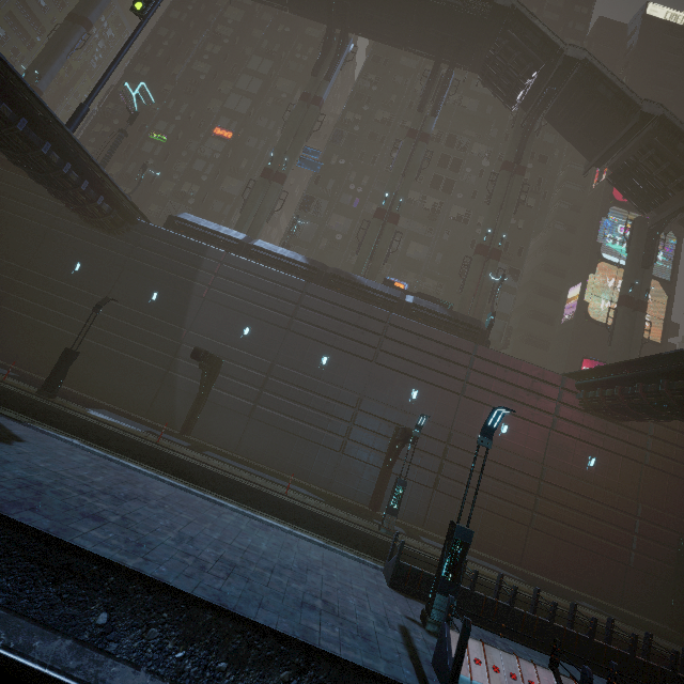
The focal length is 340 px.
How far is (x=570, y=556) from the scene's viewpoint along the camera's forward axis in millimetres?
20125

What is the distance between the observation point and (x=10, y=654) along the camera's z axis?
14.1 ft

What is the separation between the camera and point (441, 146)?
3969cm

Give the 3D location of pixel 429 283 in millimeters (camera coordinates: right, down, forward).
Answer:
(9328, -6238, 36625)

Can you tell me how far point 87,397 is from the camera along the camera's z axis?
20.5 m

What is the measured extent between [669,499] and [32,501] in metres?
30.7

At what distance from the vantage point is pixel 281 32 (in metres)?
41.0

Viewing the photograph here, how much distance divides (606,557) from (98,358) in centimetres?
3310

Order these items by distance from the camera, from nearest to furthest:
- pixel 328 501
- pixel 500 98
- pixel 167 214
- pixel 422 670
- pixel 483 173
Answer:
1. pixel 422 670
2. pixel 328 501
3. pixel 500 98
4. pixel 167 214
5. pixel 483 173

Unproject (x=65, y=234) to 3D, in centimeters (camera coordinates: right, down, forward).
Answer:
(-1890, -735, 2339)

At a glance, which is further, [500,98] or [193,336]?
[500,98]

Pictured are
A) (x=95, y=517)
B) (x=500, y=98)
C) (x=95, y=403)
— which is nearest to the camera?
(x=95, y=517)

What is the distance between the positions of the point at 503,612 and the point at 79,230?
3068cm

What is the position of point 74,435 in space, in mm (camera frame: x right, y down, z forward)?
(-9779, 3416, 12492)

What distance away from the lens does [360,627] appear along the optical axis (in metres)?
7.24

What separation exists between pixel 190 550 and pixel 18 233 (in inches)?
1081

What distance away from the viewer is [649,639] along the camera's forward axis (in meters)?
10.5

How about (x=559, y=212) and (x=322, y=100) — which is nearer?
(x=322, y=100)

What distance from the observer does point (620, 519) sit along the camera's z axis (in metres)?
20.5

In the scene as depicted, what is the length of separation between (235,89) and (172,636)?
158ft

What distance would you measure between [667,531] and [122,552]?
2840cm

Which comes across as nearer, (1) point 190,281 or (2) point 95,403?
(2) point 95,403

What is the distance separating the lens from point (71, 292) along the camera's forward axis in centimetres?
2247
